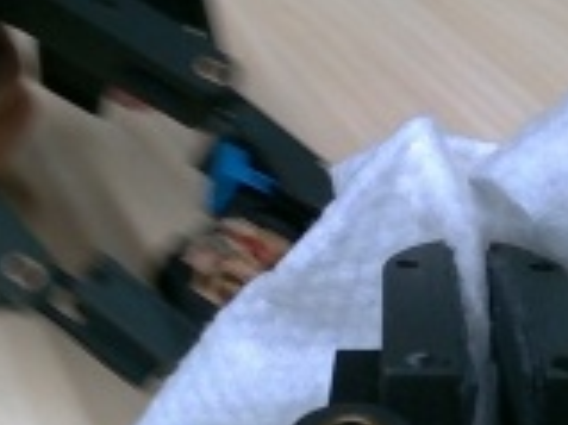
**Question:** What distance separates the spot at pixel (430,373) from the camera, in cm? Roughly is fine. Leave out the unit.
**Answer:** 7

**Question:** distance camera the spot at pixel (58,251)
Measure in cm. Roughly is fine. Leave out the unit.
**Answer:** 23

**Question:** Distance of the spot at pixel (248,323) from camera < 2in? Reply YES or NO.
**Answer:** NO

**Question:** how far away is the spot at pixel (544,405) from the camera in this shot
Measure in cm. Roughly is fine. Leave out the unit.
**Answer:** 7

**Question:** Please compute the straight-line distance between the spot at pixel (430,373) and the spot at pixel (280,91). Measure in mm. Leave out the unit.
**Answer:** 194

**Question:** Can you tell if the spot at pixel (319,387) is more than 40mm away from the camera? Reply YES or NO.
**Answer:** YES

